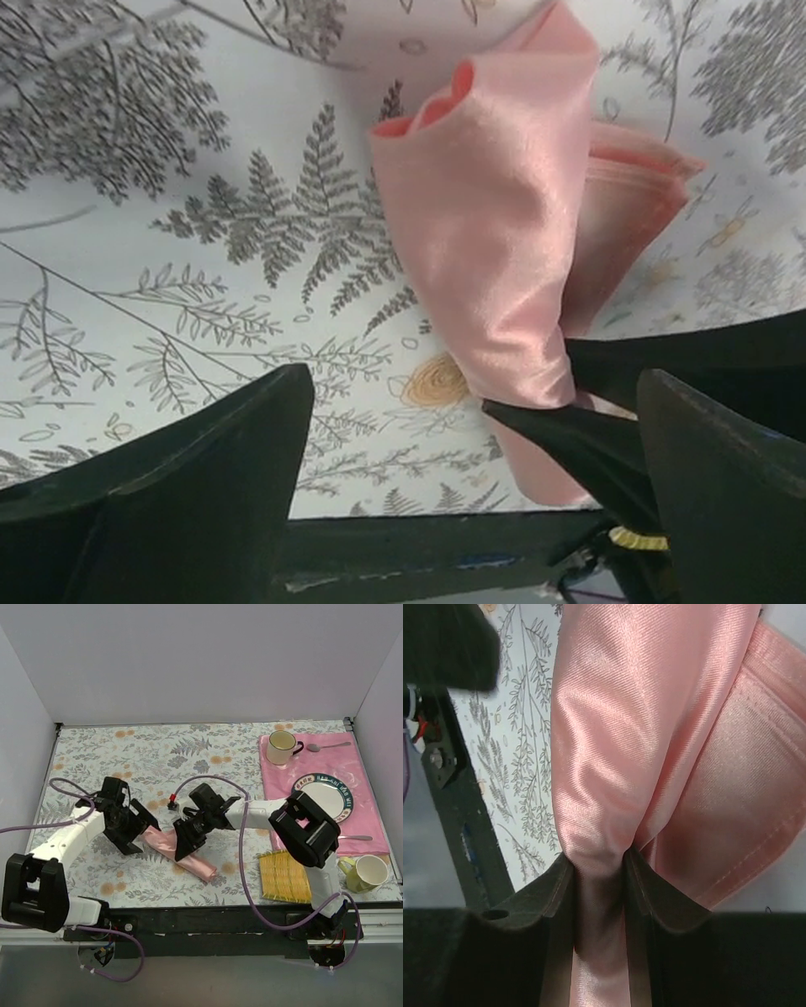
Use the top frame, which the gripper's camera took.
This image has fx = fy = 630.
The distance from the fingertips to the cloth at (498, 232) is 3.7 centimeters.
